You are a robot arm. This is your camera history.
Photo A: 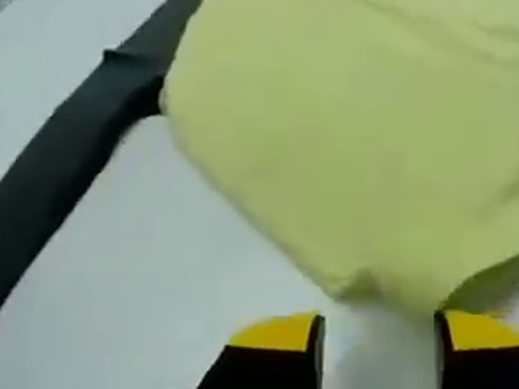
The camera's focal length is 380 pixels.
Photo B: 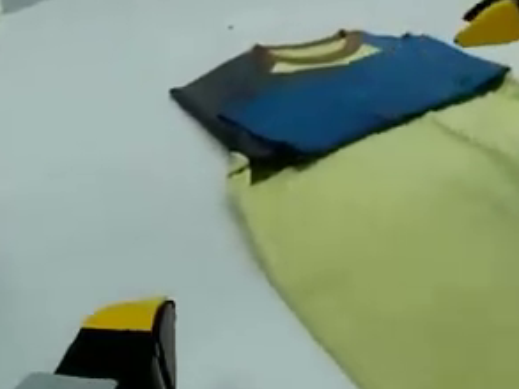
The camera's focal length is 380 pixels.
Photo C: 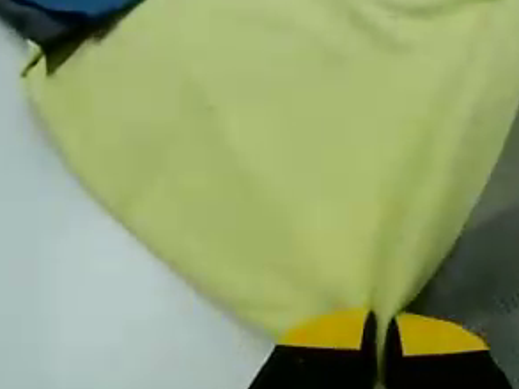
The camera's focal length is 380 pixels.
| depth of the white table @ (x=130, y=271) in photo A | 20.3 centimetres |
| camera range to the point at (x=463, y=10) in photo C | 22.7 centimetres |
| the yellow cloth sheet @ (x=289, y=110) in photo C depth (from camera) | 19.3 centimetres |
